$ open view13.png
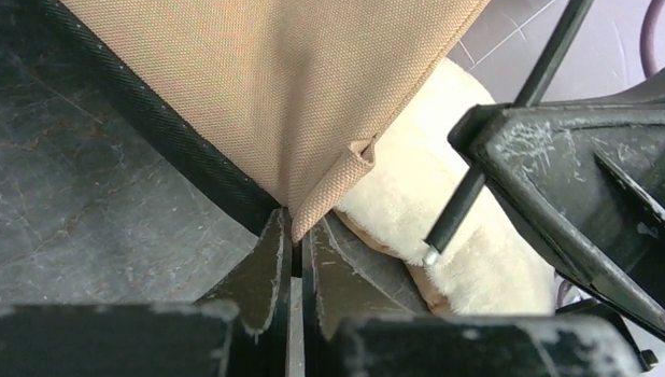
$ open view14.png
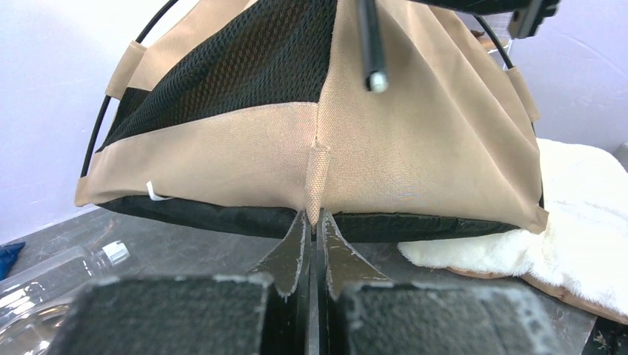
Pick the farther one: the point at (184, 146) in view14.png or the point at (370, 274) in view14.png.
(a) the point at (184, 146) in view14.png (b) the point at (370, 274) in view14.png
a

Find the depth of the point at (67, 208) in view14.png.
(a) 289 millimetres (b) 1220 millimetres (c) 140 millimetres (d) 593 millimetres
d

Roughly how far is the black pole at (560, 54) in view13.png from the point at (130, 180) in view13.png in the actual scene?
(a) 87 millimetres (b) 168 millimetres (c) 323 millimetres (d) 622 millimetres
c

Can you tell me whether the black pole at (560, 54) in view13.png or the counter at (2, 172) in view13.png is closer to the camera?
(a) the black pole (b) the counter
a

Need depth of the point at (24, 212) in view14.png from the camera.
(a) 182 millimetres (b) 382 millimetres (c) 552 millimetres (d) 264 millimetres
c

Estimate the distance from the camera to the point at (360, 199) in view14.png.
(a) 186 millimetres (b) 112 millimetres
a

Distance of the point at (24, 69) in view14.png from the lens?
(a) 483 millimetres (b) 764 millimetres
a

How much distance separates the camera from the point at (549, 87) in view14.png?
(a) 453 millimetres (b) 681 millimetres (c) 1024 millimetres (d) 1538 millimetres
b

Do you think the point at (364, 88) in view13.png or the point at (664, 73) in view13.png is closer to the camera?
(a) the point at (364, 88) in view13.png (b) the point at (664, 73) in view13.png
a

